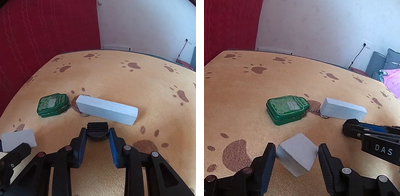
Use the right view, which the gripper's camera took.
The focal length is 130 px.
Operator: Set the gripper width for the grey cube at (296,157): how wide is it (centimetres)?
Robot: Side to side, the width of the grey cube at (296,157) is about 3.5 cm.
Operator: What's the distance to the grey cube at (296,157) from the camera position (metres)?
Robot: The camera sees the grey cube at (296,157) at a depth of 0.107 m.
